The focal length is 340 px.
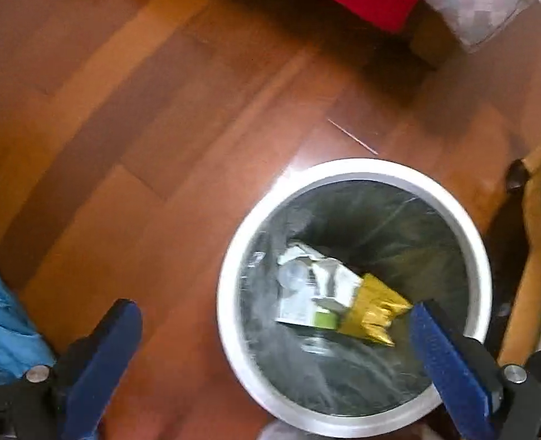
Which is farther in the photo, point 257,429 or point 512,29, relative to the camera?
point 512,29

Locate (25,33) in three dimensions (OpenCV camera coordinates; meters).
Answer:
(-0.646, -0.477, 0.621)

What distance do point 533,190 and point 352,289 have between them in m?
0.358

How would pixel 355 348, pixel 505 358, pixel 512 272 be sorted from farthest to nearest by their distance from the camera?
pixel 512 272 → pixel 355 348 → pixel 505 358

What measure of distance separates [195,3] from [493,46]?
74.8cm

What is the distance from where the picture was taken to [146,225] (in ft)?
1.807

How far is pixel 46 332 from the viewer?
507 millimetres

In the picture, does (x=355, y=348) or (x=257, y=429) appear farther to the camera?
(x=257, y=429)

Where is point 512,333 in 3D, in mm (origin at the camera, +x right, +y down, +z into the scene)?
(263, 128, 291)

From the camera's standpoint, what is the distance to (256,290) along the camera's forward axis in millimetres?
334

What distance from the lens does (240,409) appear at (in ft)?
1.645

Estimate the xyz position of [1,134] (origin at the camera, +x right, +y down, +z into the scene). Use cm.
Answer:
(-60.0, -18.2, 57.0)

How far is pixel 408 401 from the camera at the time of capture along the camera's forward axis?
26.8 centimetres

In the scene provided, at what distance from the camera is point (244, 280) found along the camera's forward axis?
0.947 ft

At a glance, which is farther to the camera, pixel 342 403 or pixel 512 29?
pixel 512 29

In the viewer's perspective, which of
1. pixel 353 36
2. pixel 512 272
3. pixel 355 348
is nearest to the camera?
pixel 355 348

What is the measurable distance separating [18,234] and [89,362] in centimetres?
63.6

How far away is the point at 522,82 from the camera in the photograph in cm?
64.1

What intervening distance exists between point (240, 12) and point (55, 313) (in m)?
0.706

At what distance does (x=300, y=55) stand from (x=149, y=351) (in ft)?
2.004

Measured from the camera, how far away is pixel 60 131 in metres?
0.576

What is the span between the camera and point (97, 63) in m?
0.605

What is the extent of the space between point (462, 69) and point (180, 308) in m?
0.761
